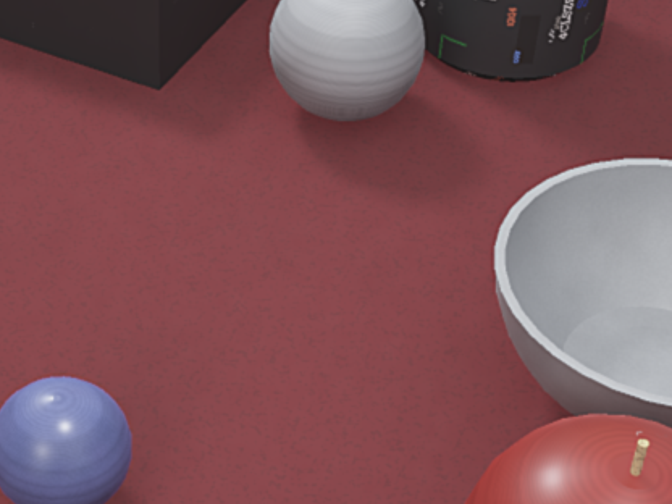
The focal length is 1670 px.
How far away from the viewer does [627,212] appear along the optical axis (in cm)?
54.8

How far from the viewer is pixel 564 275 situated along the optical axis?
54.2 centimetres

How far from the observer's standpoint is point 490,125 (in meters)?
0.630

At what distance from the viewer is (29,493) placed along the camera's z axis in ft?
1.474

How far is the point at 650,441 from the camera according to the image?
409mm

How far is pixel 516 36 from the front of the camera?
63.2cm

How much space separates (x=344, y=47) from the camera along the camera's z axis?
1.923 ft
